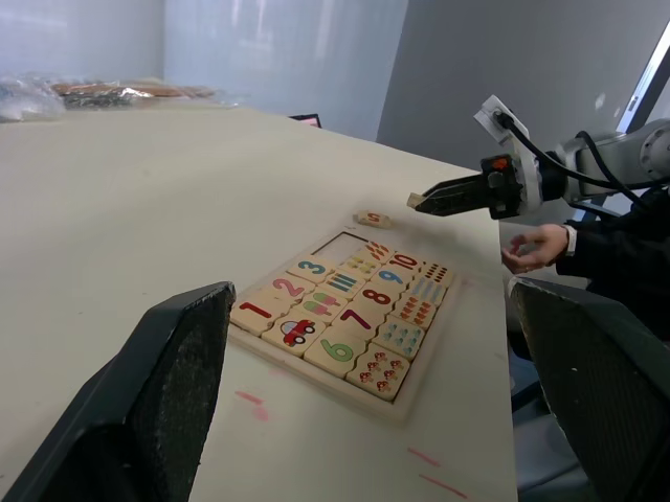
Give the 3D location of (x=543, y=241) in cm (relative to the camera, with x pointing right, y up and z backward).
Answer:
(35.7, 1.8, -70.1)

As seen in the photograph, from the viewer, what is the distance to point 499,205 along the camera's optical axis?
0.42 metres

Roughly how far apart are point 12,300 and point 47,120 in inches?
16.08

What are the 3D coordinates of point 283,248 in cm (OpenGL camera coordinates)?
(-4.5, 0.3, -35.5)

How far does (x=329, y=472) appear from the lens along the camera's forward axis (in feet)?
0.59

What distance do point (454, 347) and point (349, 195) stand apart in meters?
0.28

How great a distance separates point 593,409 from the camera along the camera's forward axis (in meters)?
0.07

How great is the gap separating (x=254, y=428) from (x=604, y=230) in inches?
36.36

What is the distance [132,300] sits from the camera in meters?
0.25

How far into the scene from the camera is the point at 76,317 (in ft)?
0.75

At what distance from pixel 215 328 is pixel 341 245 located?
11.90 inches

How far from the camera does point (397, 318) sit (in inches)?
11.40

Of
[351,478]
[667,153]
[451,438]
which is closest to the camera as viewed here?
[351,478]

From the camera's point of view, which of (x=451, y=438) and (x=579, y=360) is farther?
(x=451, y=438)

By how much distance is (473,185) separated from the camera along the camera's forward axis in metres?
0.43

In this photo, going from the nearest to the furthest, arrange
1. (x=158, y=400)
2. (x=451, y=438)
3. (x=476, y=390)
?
(x=158, y=400) → (x=451, y=438) → (x=476, y=390)

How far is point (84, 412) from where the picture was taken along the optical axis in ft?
0.18

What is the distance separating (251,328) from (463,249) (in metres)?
0.27

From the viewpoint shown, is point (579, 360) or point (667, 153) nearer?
point (579, 360)

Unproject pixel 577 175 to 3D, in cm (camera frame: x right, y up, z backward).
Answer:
(24.0, 7.6, -40.4)

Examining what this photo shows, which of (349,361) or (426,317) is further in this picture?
(426,317)

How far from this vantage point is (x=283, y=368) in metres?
0.23

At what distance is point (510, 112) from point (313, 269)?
24.6cm
